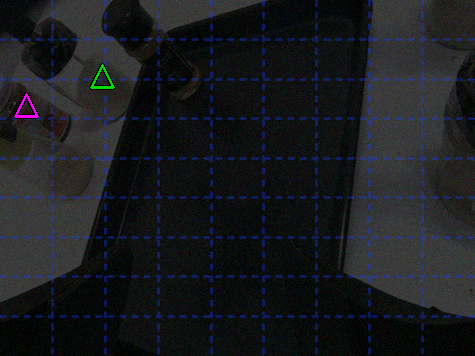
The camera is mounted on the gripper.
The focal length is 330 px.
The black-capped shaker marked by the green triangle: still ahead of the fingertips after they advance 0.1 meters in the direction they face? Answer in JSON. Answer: {"value": true}
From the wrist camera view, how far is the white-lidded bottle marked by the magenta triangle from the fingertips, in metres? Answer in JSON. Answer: {"value_m": 0.372}
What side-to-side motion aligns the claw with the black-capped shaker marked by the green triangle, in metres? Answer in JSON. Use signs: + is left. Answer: {"left_m": 0.119}
